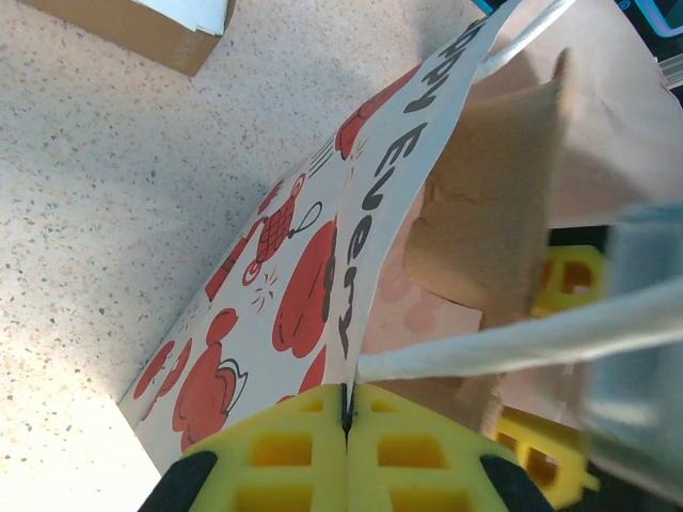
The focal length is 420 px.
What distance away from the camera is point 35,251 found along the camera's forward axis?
0.260 m

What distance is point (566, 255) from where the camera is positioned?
12.5 centimetres

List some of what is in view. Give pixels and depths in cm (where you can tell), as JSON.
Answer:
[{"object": "white handle", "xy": [512, 336]}, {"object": "bag wall", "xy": [304, 288], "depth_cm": 14.5}]

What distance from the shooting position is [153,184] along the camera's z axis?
0.308 m

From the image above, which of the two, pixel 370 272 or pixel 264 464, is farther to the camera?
pixel 370 272

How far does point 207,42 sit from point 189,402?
0.798 feet

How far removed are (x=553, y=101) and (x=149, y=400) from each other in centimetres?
24.7

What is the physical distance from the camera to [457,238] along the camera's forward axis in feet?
0.451

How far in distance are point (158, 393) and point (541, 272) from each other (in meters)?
0.209

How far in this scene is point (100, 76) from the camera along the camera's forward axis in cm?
29.4

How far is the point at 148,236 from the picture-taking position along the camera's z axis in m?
0.302

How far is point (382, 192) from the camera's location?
103 mm

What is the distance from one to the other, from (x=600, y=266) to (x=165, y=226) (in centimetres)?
28.3

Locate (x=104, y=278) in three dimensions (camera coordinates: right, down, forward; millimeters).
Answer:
(-162, 16, 281)

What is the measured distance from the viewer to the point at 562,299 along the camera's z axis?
118mm

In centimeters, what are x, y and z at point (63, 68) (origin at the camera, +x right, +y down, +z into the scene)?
(-19.0, -12.8, 28.1)

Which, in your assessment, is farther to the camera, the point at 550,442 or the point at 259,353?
the point at 259,353

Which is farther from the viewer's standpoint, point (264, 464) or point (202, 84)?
point (202, 84)
